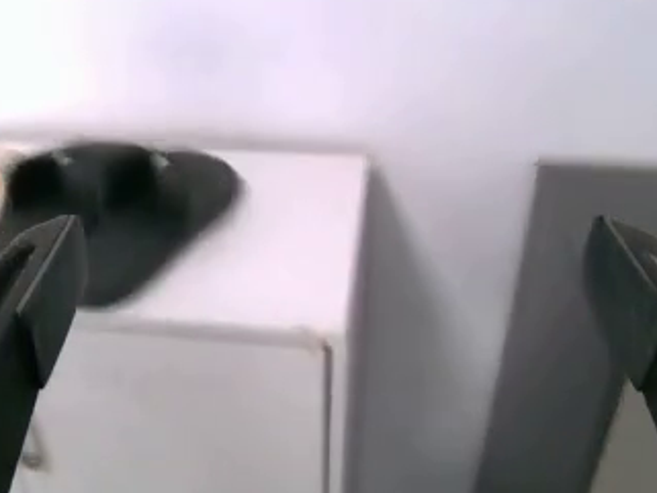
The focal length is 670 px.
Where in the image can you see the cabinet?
[195,414]

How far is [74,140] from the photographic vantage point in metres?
0.65

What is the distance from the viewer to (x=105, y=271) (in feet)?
1.60

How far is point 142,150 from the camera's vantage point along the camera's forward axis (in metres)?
0.58

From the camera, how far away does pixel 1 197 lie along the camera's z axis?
52.6cm

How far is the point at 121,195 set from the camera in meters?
0.55

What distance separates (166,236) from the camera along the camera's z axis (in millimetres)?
524

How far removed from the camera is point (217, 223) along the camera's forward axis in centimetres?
55.0

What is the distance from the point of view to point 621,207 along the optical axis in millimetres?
571
